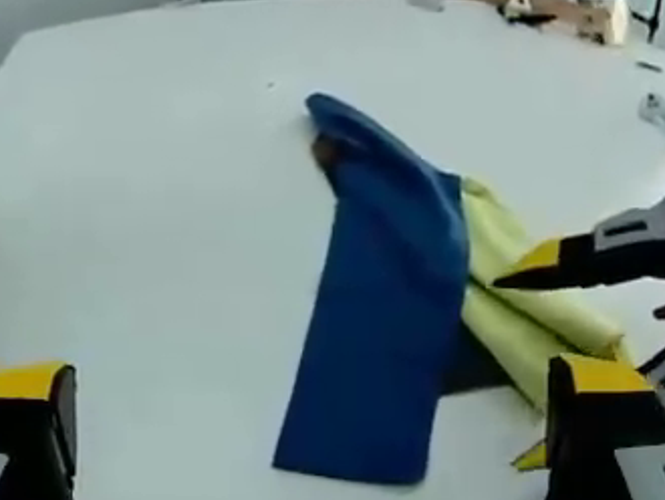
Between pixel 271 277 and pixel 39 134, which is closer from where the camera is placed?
pixel 271 277

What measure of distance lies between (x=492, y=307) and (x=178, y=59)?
0.622 m

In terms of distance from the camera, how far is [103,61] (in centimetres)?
62.3

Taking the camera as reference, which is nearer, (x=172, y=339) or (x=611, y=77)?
(x=172, y=339)

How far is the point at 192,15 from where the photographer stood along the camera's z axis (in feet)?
2.825

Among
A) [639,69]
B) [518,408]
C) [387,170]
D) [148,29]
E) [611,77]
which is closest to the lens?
[518,408]

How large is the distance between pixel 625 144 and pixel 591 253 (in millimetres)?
522

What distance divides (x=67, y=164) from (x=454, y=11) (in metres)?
1.168

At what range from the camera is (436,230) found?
0.351 metres

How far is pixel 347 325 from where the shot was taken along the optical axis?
304mm

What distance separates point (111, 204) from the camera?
37.0cm

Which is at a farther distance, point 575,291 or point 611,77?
point 611,77

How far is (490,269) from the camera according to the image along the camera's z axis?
1.088 feet

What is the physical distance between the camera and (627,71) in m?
0.923

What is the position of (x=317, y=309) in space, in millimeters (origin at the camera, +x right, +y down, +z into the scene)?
(-11, 44, 313)

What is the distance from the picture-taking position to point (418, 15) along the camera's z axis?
1.009m

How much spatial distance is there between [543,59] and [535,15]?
1.279 feet

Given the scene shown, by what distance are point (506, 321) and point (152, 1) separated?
2702mm

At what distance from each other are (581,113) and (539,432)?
0.600 m

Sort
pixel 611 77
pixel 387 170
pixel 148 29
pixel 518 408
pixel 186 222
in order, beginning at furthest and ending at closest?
1. pixel 611 77
2. pixel 148 29
3. pixel 387 170
4. pixel 186 222
5. pixel 518 408

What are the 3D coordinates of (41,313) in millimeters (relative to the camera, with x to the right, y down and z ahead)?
(-221, 59, 273)

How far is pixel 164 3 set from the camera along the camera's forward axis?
217.6 cm

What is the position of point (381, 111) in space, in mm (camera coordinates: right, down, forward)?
(68, -183, 549)
